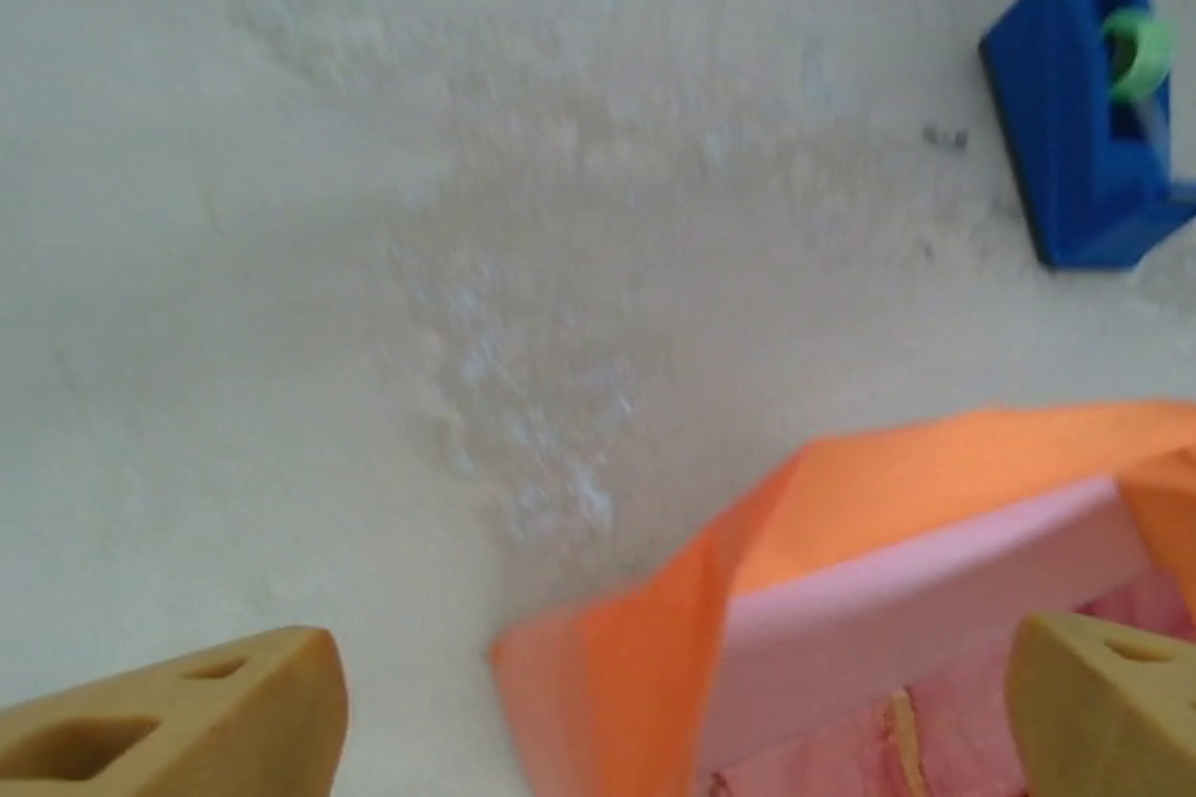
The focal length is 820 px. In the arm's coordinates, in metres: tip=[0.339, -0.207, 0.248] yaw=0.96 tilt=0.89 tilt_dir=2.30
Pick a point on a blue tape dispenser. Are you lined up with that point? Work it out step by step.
Blue tape dispenser: at (1092, 111)
Where the gripper would land, going straight down: (490, 687)
Error right in the image ≈ 0.264 m
Error up in the image ≈ 0.268 m
Image right, in the arm's axes = (cos(yaw), sin(yaw)) = (cos(0.96), sin(0.96)) = (0.574, 0.819)
Image up, in the arm's axes = (-sin(yaw), cos(yaw)) = (-0.819, 0.574)
Move = error right · image right + error up · image up = 0.264 · (0.574, 0.819) + 0.268 · (-0.819, 0.574) = (-0.068, 0.370) m
Goal = tip + move = (0.339, -0.207) + (-0.068, 0.370) = (0.271, 0.163) m
Length of the move = √((-0.068)² + 0.370²) = 0.376 m
Lined up (within 0.02 m)? 0.376 ≥ 0.02, so no
